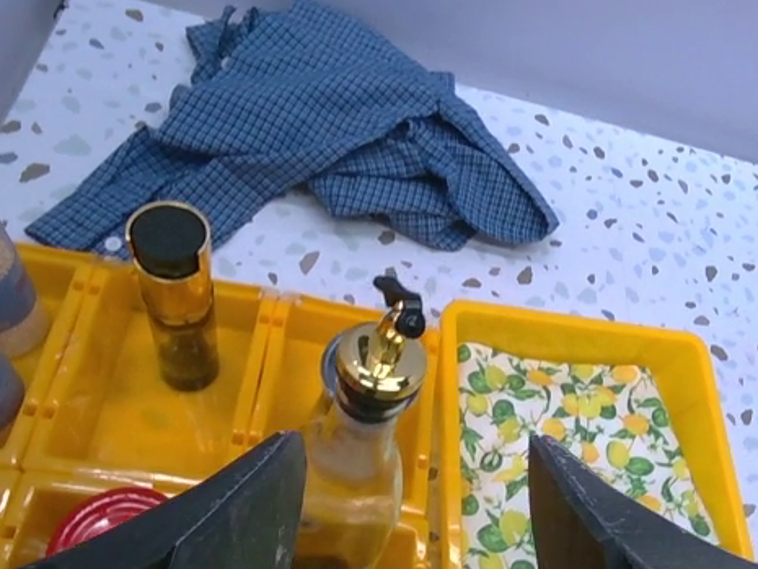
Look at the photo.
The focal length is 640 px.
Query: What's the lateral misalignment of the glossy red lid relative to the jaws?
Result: left: 157 millimetres
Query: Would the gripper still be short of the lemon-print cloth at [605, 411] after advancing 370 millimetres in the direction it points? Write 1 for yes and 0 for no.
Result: 0
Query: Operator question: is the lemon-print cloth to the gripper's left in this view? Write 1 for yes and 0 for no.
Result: 0
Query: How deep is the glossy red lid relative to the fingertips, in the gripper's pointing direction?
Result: 69 millimetres
